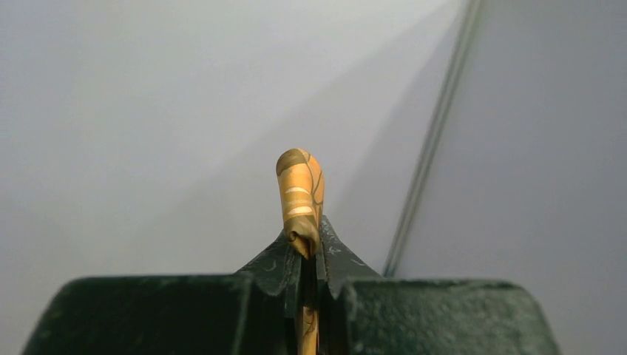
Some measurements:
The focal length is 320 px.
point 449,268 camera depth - 90.9 cm
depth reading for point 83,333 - 3.0 cm
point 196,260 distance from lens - 69.7 cm
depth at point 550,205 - 68.3 cm
